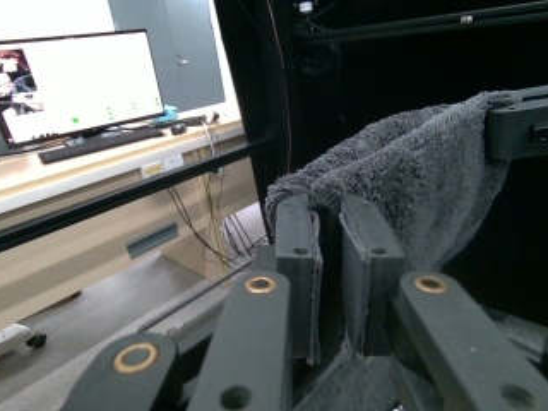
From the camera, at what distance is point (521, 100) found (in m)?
0.165

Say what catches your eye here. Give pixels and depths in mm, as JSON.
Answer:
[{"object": "towel", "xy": [411, 187], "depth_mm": 127}]

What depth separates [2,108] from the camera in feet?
4.344

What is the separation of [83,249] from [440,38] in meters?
1.302

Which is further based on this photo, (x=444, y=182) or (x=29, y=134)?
(x=29, y=134)

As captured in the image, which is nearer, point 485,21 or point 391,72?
point 485,21

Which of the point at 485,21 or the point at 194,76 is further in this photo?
the point at 194,76

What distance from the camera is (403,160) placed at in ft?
0.410

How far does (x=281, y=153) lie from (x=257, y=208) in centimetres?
52.6

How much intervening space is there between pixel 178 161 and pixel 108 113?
0.385 metres

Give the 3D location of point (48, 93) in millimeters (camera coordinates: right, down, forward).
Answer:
(-832, -415, 1385)

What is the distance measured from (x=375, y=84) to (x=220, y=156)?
0.567 metres

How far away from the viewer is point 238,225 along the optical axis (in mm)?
1788

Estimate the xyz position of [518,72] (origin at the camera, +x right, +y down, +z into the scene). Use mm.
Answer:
(630, -343, 930)

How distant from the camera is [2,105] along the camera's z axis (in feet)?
4.337

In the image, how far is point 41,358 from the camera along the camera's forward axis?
4.805 ft

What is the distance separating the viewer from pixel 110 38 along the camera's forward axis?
4.733 ft

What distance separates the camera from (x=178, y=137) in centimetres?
145.1
